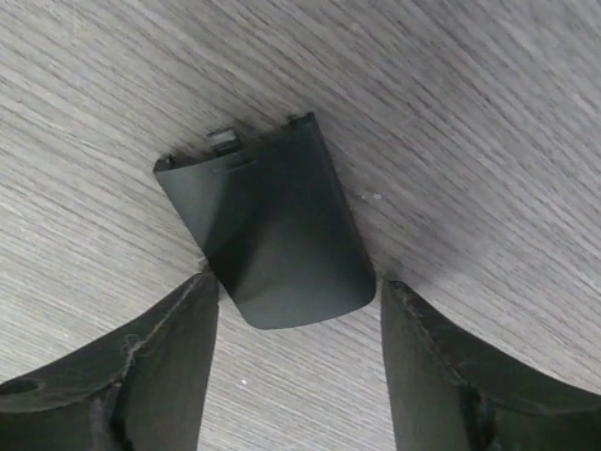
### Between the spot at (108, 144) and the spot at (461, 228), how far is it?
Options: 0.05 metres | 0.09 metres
0.09 metres

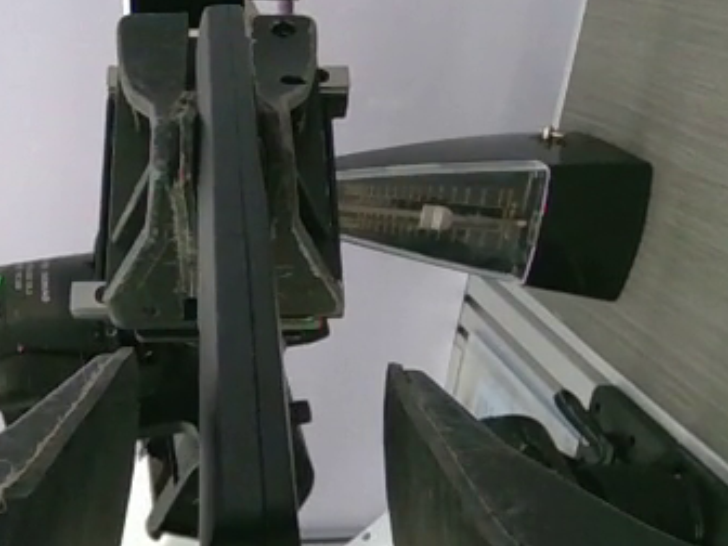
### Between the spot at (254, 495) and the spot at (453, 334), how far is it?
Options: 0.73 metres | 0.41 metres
0.73 metres

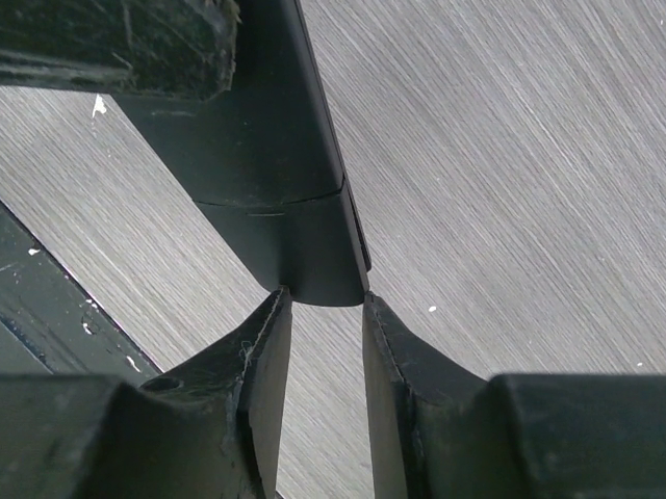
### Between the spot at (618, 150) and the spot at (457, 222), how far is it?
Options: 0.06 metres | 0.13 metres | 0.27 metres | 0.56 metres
0.13 metres

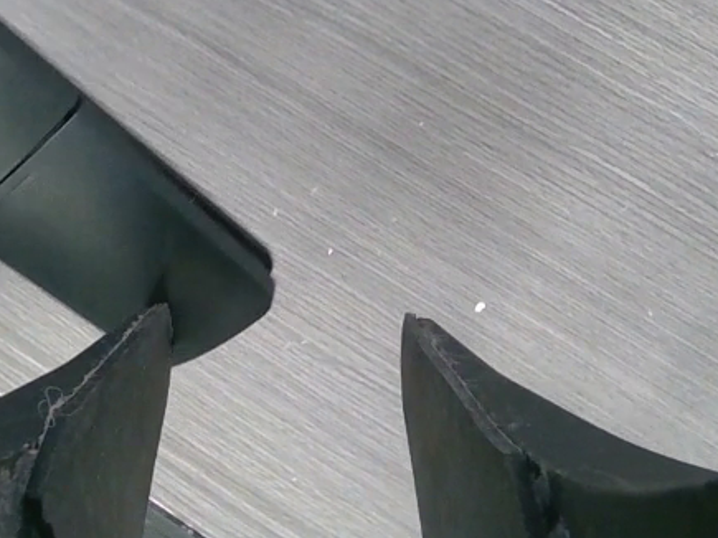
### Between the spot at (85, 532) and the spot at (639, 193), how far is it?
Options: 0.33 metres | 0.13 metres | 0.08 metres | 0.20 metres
0.33 metres

